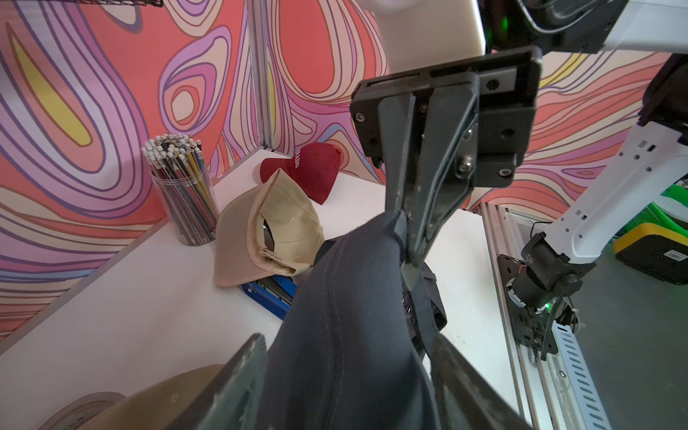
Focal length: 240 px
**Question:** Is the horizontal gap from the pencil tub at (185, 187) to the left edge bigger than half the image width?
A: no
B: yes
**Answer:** A

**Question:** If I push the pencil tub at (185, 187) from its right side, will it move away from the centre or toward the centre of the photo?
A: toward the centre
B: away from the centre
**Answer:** B

